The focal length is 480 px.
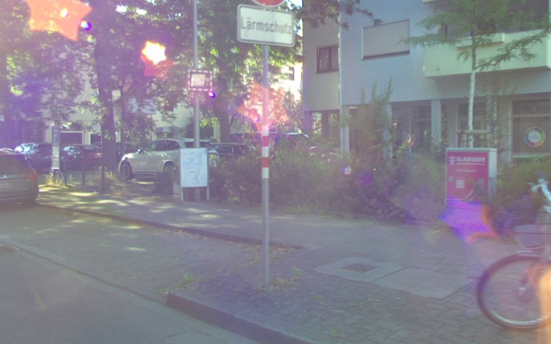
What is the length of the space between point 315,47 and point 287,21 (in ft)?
67.8

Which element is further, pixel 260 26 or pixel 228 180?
pixel 228 180

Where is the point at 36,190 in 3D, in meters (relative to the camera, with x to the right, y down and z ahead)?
(-5.95, 0.42, 12.44)

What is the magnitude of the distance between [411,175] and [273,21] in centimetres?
471

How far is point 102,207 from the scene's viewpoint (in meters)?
10.8

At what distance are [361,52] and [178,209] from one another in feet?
44.2

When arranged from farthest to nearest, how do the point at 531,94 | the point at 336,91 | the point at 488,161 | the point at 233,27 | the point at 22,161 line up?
the point at 336,91
the point at 531,94
the point at 22,161
the point at 488,161
the point at 233,27

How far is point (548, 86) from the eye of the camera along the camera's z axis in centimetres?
1583

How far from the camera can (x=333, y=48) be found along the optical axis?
79.3 ft

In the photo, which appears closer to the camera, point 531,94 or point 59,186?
point 59,186

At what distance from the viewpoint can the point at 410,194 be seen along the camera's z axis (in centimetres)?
817

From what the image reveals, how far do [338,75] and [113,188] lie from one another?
437 inches

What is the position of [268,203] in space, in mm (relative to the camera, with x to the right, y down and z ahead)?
(-142, 605, 9820)

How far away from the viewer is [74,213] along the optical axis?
1073 cm

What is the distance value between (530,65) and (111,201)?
14.1 metres

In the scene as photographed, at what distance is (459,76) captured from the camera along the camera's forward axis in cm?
1777

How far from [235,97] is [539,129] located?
11654mm

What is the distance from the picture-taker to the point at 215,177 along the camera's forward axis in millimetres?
11510

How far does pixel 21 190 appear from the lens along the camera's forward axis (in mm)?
12303

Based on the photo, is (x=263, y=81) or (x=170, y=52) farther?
(x=263, y=81)

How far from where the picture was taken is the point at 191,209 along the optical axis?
31.1 ft

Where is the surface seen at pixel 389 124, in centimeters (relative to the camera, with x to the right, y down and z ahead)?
(270, -108, 1121)

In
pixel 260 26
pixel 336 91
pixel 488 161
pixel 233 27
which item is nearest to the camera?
pixel 233 27
